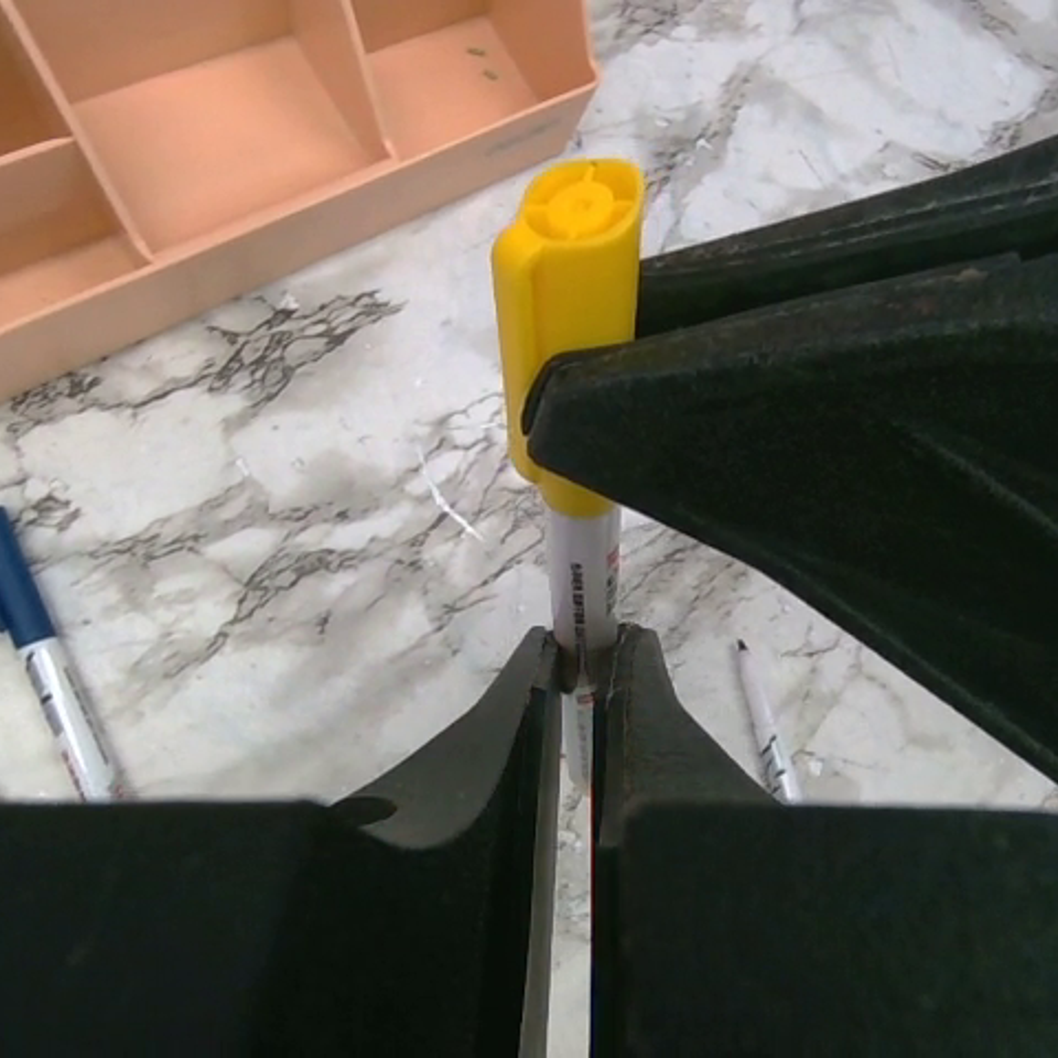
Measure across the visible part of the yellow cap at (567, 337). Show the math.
True size ≈ 1.3 cm
Edges: (499, 334), (627, 340)
Size in the image = √((627 - 499)² + (340 - 334)²) = 128 px
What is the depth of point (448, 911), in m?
0.048
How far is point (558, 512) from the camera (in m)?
0.110
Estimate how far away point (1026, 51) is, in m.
0.442
